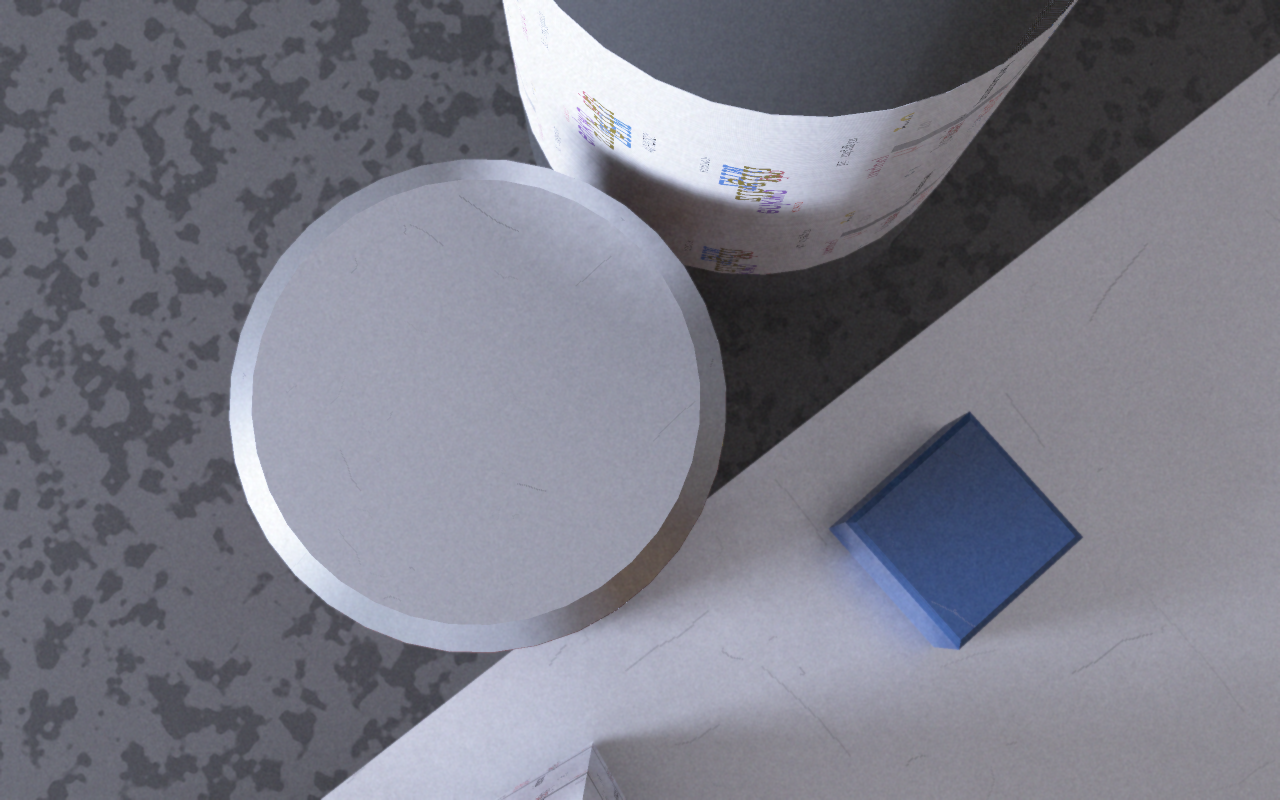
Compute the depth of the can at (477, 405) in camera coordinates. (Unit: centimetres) 29
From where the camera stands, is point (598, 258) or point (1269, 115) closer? point (598, 258)
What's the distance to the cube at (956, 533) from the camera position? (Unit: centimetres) 36
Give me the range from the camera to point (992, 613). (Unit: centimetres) 36
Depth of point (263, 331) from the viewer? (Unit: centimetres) 29
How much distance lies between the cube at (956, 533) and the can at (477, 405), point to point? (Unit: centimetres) 12
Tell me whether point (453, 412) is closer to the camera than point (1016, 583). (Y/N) Y
